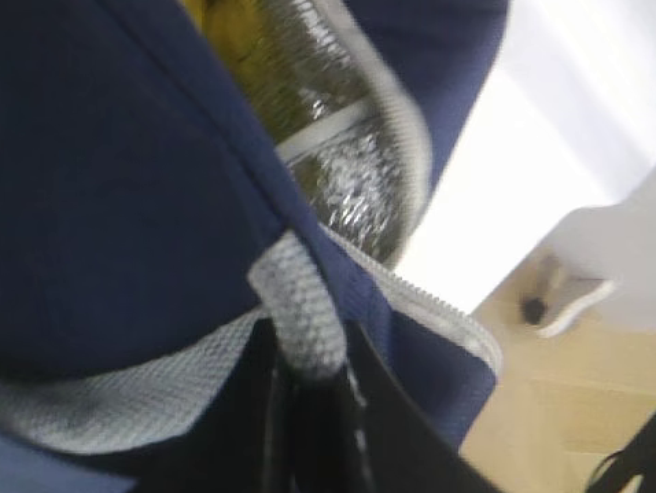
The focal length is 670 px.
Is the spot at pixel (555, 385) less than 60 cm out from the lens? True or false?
False

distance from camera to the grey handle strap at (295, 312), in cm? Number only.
10.0

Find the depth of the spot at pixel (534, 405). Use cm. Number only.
149.6

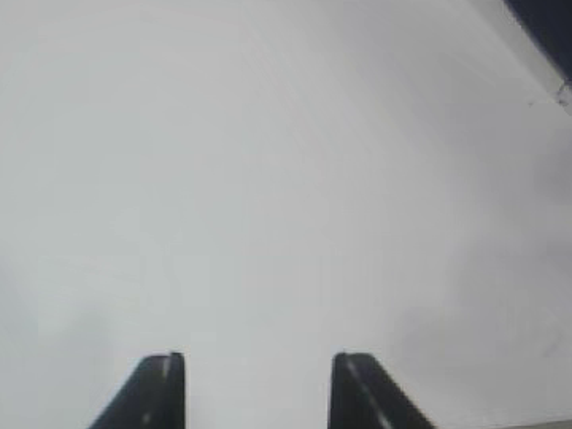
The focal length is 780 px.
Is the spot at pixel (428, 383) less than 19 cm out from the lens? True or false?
False

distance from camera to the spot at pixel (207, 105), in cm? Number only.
45.9

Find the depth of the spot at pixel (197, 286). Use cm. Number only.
38.7

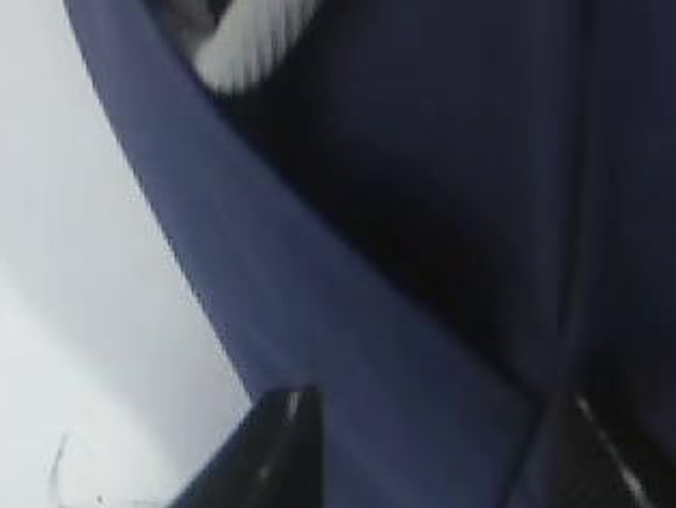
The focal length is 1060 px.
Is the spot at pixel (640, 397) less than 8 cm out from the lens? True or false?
False

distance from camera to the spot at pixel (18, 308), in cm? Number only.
29.7

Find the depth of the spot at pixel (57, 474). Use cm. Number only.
28.6

